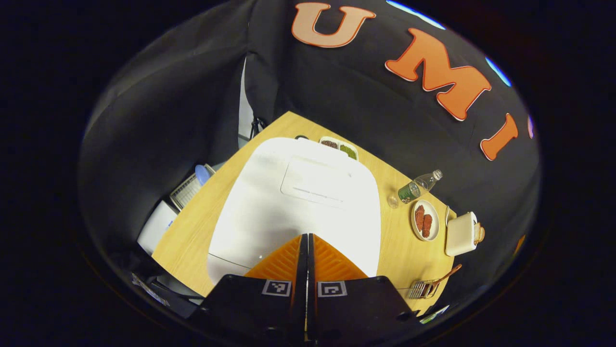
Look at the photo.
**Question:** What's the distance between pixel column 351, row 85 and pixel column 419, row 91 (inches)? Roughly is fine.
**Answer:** Roughly 10 inches.

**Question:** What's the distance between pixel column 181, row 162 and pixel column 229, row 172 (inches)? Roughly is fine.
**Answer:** Roughly 19 inches.

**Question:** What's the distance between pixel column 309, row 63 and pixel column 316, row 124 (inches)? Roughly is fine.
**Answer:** Roughly 12 inches.

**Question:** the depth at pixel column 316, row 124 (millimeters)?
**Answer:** Roughly 648 millimeters.

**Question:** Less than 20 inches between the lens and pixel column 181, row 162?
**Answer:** Nope.

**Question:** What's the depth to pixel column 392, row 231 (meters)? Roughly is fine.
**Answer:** Roughly 0.43 meters.

